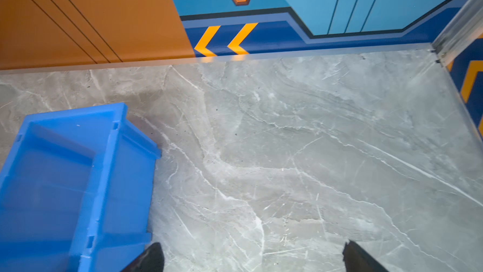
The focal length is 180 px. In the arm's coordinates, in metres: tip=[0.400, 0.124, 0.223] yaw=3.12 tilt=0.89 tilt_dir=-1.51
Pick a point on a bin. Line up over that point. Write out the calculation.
Bin: at (76, 175)
Going straight down, the gripper lands at: (265, 239)
Gap right in the picture ≈ -0.332 m
Gap up in the picture ≈ 0.099 m
Picture right, in the arm's axes = (cos(yaw), sin(yaw)) = (cos(3.12), sin(3.12)) = (-1.000, 0.022)
Picture up, in the arm's axes = (-sin(yaw), cos(yaw)) = (-0.022, -1.000)
Move = gap right × picture right + gap up × picture up = -0.332 × (-1.000, 0.022) + 0.099 × (-0.022, -1.000) = (0.330, -0.106) m
New position = tip + move = (0.400, 0.124) + (0.330, -0.106) = (0.730, 0.018) m
Distance to move = √(0.330² + (-0.106)²) = 0.347 m
Lined up to begin with (within 0.02 m)? 0.347 ≥ 0.02, so no
